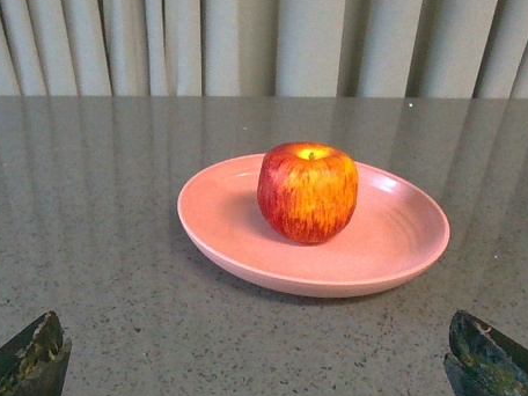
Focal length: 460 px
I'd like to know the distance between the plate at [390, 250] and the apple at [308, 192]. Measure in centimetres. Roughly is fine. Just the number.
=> 8
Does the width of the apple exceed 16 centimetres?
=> no
